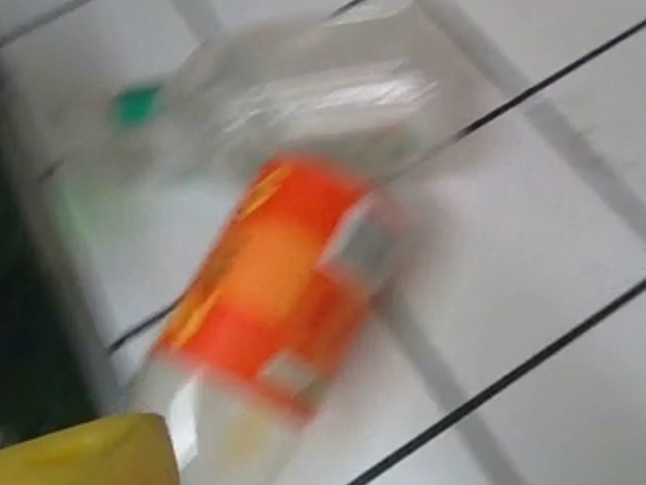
which direction should the gripper slide sideways so it gets closer to the orange label seen at column 274, row 306? Return JSON.
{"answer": "left"}
Please indicate whether the bottle seen at column 244, row 362 is to the left or right of the robot's gripper in the image. Return JSON.
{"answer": "left"}
Is the gripper's fingertip position past the orange label seen at column 274, row 306 after moving 6.2 cm forward? Return JSON.
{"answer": false}
